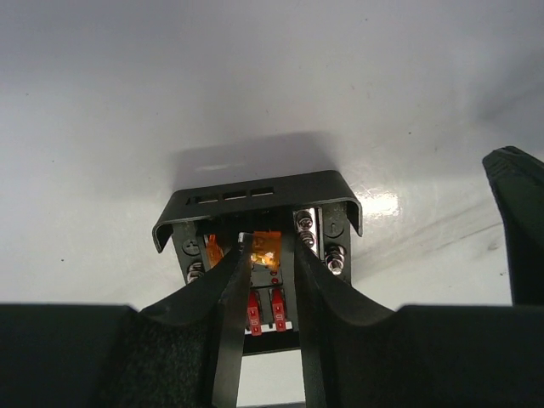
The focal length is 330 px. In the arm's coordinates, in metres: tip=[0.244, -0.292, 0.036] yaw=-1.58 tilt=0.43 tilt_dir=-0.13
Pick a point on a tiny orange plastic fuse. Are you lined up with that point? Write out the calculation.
Tiny orange plastic fuse: at (267, 242)
Where the gripper would land: (258, 244)
Error right in the image ≈ 0.005 m
Error up in the image ≈ 0.000 m
Image right, in the arm's axes = (cos(yaw), sin(yaw)) = (cos(-1.58), sin(-1.58)) = (-0.009, -1.000)
Image up, in the arm's axes = (-sin(yaw), cos(yaw)) = (1.000, -0.009)
Move = error right × image right + error up × image up = 0.005 × (-0.009, -1.000) + 0.000 × (1.000, -0.009) = (0.000, -0.005) m
Target = tip + move = (0.244, -0.292) + (0.000, -0.005) = (0.244, -0.297) m
Length of the move = √(0.000² + (-0.005)²) = 0.005 m
Lined up (within 0.02 m)? 0.005 < 0.02, so yes
